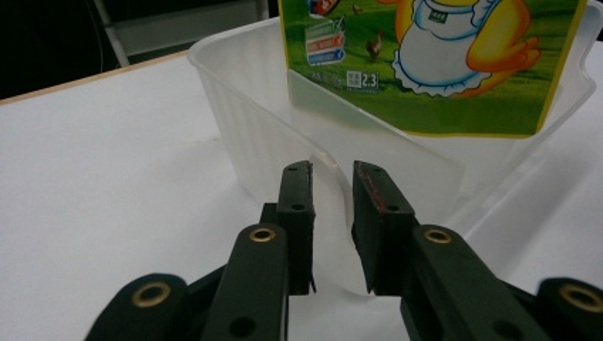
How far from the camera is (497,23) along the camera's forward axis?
0.134 metres

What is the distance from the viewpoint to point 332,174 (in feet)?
0.318

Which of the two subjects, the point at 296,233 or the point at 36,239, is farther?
the point at 36,239

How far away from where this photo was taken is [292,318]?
0.152 meters

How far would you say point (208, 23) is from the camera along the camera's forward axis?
1644 millimetres

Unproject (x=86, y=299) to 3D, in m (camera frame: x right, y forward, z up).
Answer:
(-0.112, 0.160, -0.067)

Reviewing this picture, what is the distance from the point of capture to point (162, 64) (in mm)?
363

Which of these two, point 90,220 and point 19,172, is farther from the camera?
point 19,172

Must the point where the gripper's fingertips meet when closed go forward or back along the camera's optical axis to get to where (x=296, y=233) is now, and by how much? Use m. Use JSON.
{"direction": "back", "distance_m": 0.037}

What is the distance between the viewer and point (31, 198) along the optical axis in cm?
21.1

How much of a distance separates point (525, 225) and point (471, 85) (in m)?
0.101

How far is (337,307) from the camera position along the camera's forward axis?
0.508 ft

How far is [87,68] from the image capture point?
4.974ft

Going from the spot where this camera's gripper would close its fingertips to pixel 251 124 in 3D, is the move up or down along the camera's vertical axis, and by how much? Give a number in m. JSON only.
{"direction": "up", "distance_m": 0.029}

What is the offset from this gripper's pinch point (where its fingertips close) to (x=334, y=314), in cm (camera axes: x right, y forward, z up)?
(0.7, 3.9, -6.4)

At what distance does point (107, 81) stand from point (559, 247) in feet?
1.371

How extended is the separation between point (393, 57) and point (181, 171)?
16.4 cm

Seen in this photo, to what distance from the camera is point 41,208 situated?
204 millimetres

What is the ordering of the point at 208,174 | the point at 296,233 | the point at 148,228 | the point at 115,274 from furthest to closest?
the point at 208,174, the point at 148,228, the point at 115,274, the point at 296,233

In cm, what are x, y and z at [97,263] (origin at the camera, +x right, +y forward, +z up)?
(-11.6, 17.4, -5.3)

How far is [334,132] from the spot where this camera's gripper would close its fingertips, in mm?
86

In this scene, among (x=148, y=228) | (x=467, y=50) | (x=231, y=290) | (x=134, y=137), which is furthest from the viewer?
(x=134, y=137)

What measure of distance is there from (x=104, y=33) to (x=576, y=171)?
176.5 cm

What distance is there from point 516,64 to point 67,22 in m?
1.814

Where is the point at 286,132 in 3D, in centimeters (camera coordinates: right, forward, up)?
(-0.5, 11.1, 1.4)

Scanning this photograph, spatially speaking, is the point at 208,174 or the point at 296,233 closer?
the point at 296,233

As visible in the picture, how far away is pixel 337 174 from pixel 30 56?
5.165 feet
